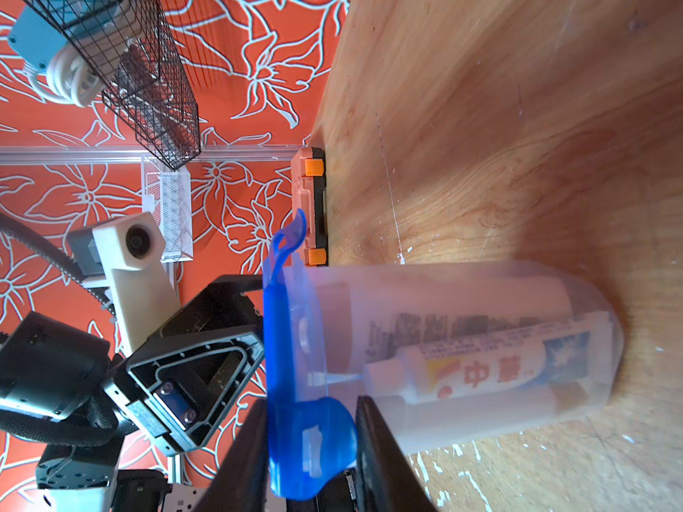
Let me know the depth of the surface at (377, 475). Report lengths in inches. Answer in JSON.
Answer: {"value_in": 2.8}
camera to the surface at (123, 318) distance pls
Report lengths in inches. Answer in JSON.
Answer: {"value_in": 7.3}
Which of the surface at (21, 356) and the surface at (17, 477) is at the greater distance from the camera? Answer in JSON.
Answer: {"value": "surface at (17, 477)"}
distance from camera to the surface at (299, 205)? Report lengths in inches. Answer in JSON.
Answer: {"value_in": 26.3}
